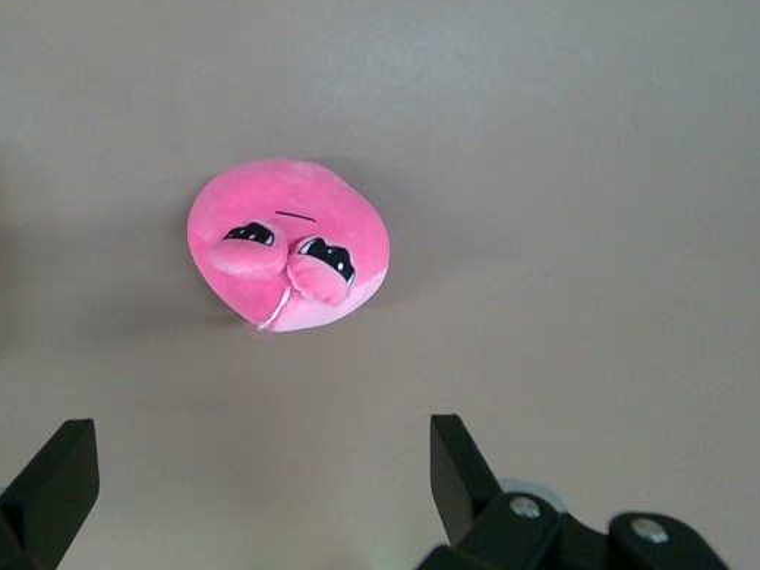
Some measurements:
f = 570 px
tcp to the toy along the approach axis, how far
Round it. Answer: 0.29 m more.
